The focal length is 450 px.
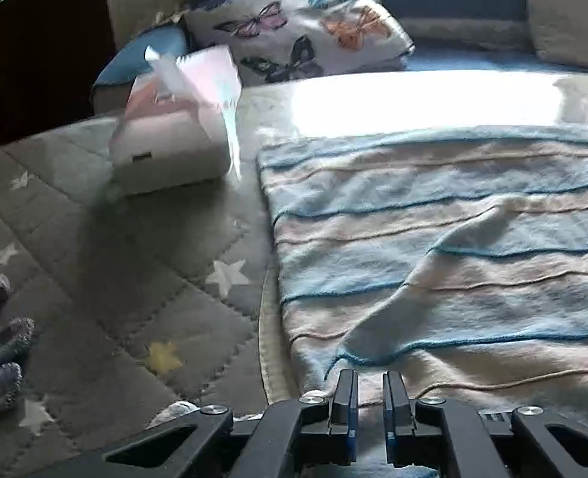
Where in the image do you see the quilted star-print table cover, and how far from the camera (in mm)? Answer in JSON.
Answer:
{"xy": [125, 283], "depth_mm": 253}

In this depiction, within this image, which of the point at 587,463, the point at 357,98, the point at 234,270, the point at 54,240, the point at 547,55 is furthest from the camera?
the point at 547,55

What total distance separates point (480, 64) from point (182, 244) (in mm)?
1550

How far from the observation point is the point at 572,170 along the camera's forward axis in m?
0.30

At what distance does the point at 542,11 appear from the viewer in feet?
4.99

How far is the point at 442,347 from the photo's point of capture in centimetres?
19.2

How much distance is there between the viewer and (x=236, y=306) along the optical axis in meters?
0.23

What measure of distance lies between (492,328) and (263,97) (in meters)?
0.34

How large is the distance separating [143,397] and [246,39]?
128.0 cm

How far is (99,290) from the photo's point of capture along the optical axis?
0.25 m

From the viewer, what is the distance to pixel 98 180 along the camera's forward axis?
353 millimetres

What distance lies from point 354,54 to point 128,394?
1317mm

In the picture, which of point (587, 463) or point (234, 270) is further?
point (234, 270)

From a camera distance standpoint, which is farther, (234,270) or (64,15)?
(64,15)

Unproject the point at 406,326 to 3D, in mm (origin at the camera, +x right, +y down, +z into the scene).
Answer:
(52, 41, 203)

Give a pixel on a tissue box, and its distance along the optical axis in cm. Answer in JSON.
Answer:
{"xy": [174, 133], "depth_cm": 29.9}

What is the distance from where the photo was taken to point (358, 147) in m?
0.33

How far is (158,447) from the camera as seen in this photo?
82mm

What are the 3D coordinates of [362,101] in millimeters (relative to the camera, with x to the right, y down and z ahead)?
(63, -134, 417)
